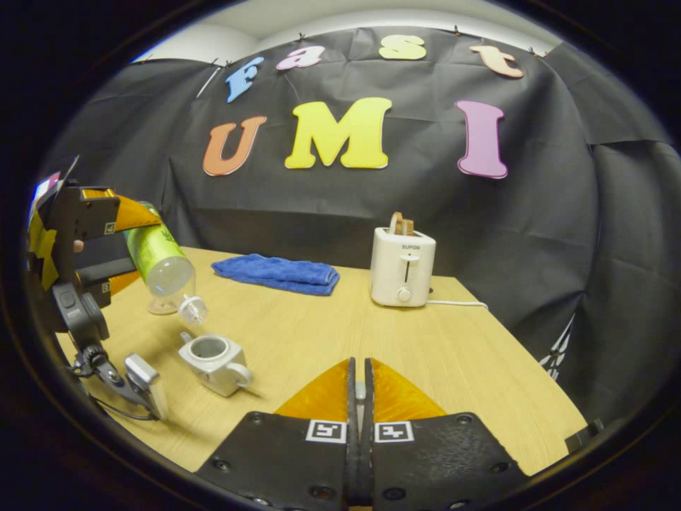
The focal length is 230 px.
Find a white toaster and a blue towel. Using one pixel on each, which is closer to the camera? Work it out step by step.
White toaster: at (401, 253), depth ≈ 44.4 cm
Blue towel: at (306, 277), depth ≈ 53.3 cm
Comparison: 44.4 < 53.3
Closer to the camera: white toaster
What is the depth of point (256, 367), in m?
0.243
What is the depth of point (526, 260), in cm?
58.1
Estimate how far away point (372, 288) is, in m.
0.499
